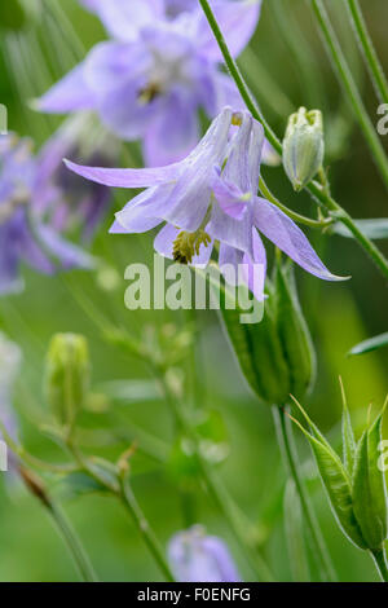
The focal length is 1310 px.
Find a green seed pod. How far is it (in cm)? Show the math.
Location: (274, 344)
Edges: (277, 267), (278, 404)
Apparent span = sqrt((278 - 277)**2 + (404 - 267)**2) = 137 px
Physical span ~ 2.2 cm
Depth = focal length * physical span / apparent span = 1310 * 2.2 / 137 = 21.0 cm
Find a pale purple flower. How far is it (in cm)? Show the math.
Location: (211, 203)
Edges: (66, 162), (338, 278)
Apparent span = sqrt((338 - 66)**2 + (278 - 162)**2) = 296 px
Physical span ~ 4.3 cm
Depth = focal length * physical span / apparent span = 1310 * 4.3 / 296 = 19.0 cm
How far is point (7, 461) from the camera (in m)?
0.23
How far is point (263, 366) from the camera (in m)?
0.21
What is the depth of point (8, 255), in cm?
30.0
